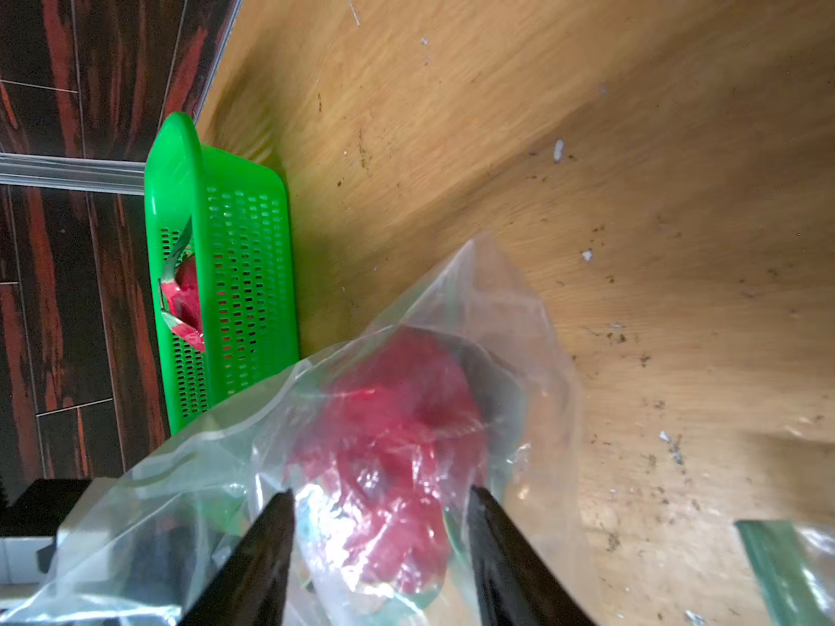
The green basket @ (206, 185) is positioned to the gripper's left.
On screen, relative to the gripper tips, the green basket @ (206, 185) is higher.
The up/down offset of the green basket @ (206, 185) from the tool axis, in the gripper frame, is 4.6 centimetres up.
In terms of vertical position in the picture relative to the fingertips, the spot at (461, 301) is further up.
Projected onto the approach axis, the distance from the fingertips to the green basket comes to 22.6 centimetres.
